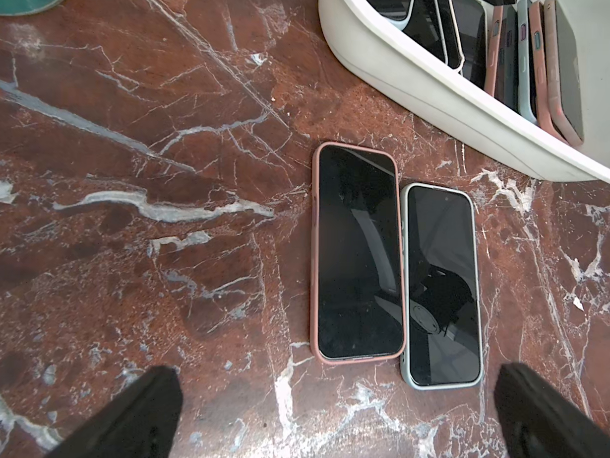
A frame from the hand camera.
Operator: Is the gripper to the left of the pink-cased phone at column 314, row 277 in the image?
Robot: No
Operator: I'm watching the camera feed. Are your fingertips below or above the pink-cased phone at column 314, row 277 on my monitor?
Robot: Below
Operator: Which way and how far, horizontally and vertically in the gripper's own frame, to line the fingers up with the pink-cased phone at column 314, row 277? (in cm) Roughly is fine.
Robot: 2 left, 7 down
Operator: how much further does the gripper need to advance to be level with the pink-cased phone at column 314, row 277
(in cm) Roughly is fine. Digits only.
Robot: 12
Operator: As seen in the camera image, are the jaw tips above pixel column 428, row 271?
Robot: No
